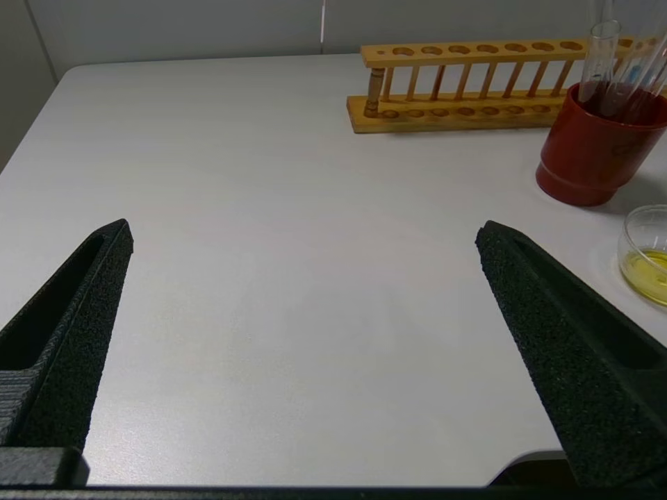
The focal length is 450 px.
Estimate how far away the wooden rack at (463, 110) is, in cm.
41.3
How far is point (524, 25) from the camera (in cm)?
54.5
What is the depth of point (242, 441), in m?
0.23
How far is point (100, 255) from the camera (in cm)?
9.4
